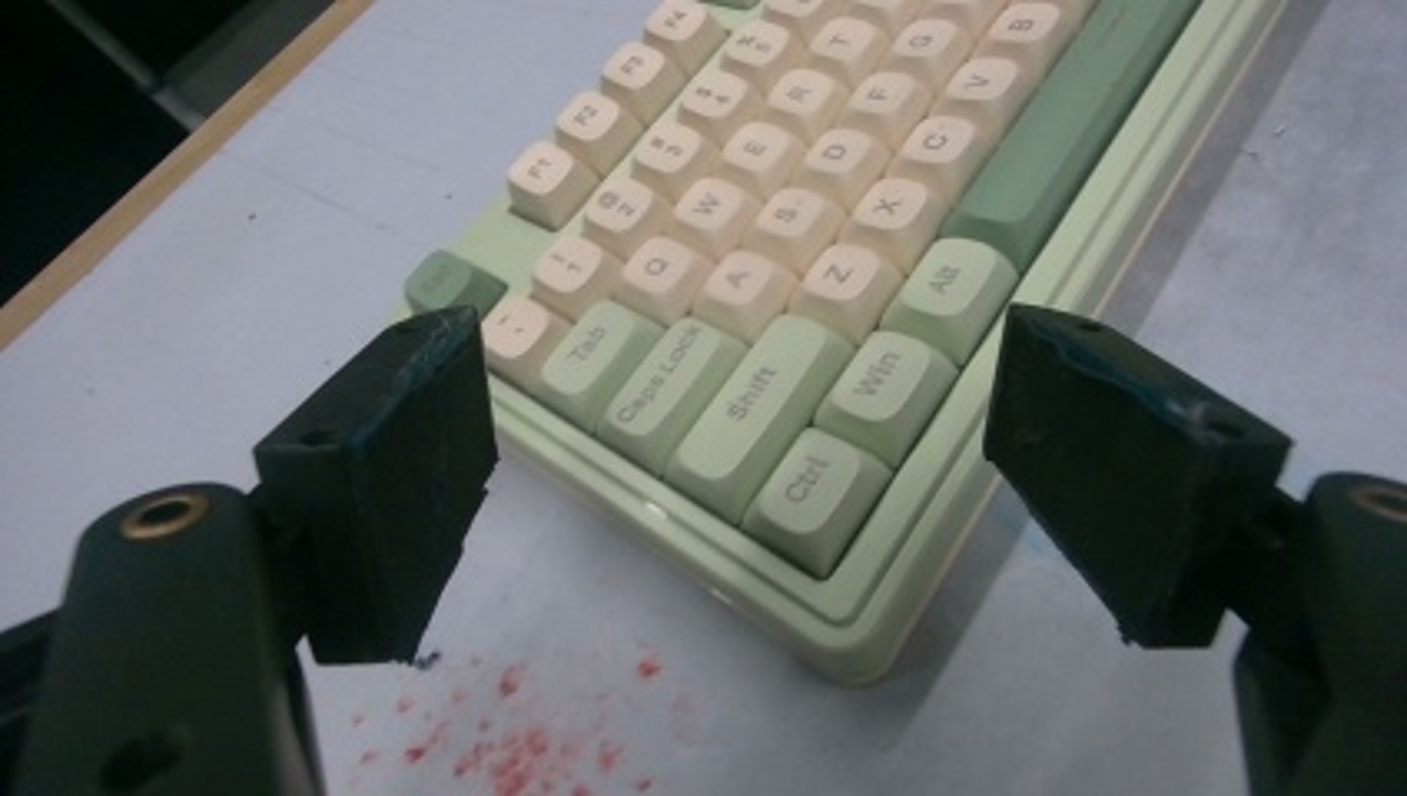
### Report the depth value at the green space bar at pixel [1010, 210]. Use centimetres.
about 13.6 cm

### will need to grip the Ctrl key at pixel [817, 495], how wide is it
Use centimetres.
about 1.7 cm

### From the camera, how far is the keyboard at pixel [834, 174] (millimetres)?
about 154 mm

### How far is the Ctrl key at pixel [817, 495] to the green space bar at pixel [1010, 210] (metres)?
about 0.067 m

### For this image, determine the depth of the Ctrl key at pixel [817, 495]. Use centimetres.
about 12.0 cm

